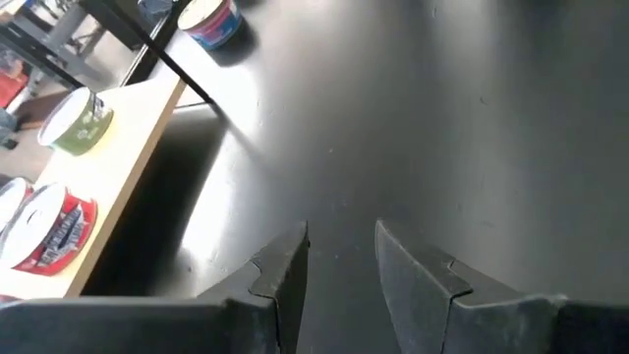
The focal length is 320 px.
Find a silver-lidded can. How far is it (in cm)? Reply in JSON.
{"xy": [77, 122], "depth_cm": 36.5}
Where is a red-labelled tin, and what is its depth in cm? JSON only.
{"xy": [44, 236], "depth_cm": 26.8}
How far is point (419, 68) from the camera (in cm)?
27.0
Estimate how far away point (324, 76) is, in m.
0.321
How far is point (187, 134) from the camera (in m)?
0.384
